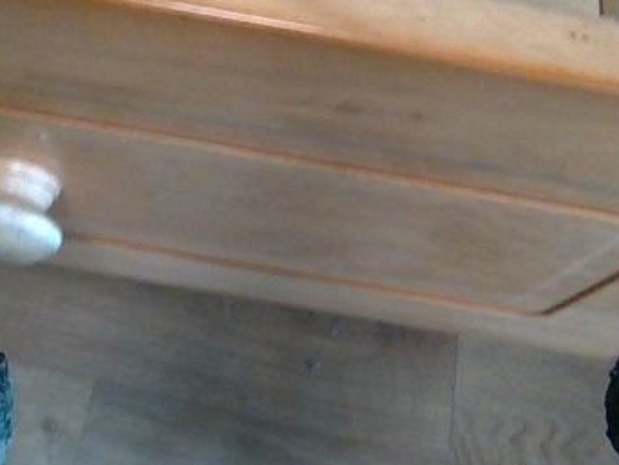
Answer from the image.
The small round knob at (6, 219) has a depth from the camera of 14.8 cm.
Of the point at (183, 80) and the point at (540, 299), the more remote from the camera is the point at (540, 299).
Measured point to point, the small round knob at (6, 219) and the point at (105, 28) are 5.9 cm apart.
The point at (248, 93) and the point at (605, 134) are 5.9 cm apart.
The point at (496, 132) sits 12.5 cm from the camera.
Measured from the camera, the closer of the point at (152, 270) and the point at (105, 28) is the point at (105, 28).
